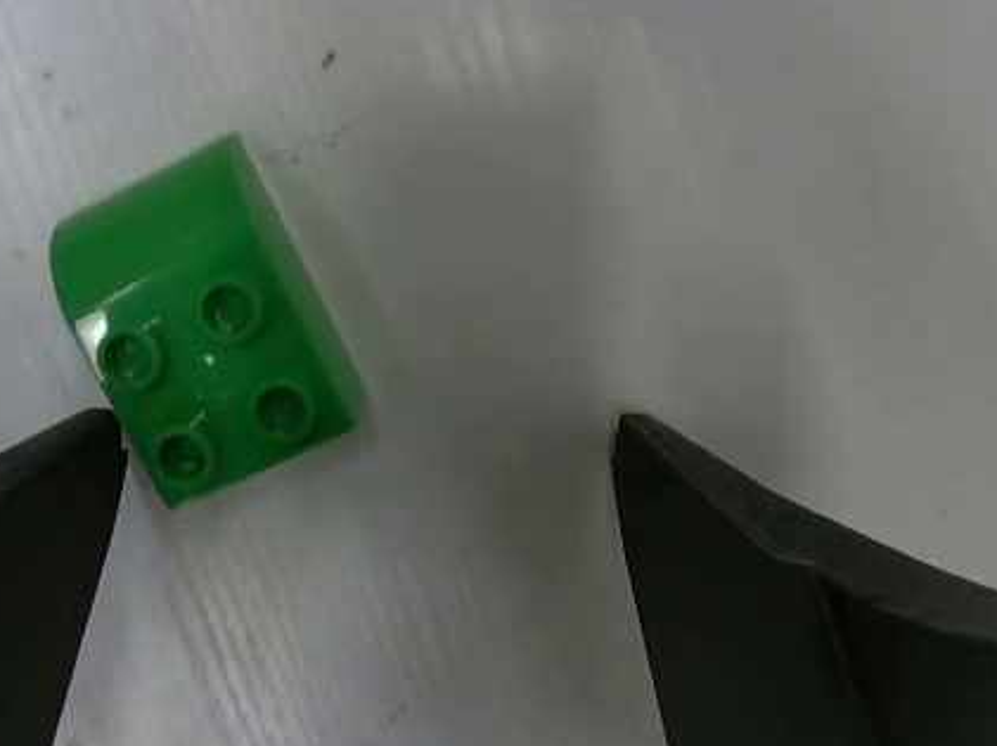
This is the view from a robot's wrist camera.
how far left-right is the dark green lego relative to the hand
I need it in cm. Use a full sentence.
I need to move sideways to line up with the dark green lego, and the move is 2.1 cm left.
